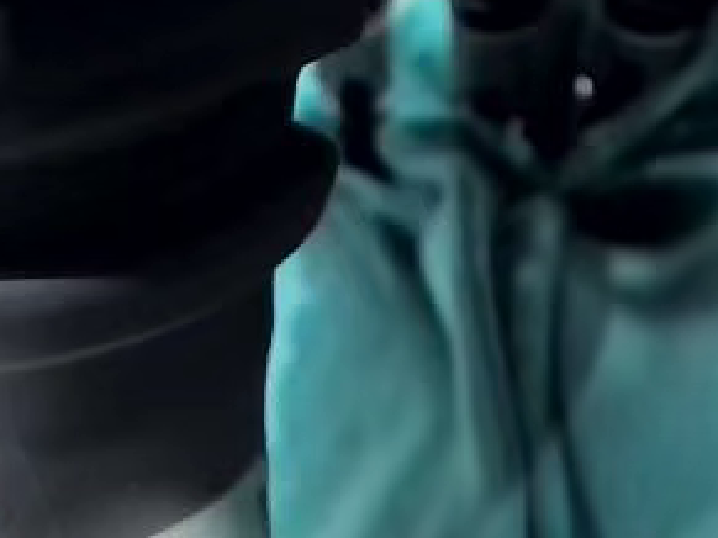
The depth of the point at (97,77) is five centimetres.
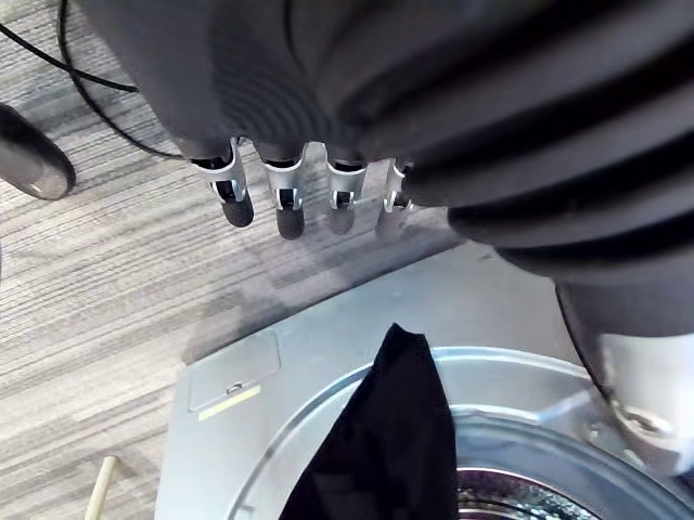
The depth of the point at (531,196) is six centimetres.
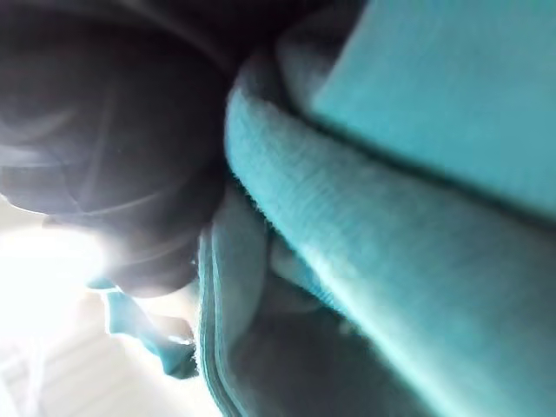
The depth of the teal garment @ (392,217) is three centimetres.
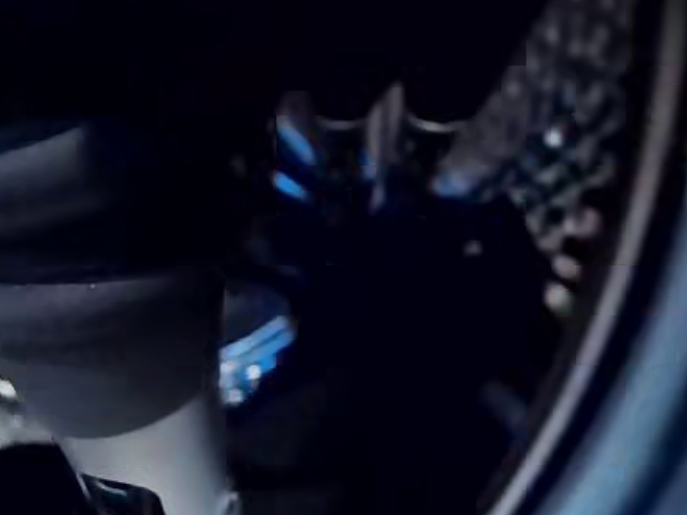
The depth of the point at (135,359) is six centimetres.
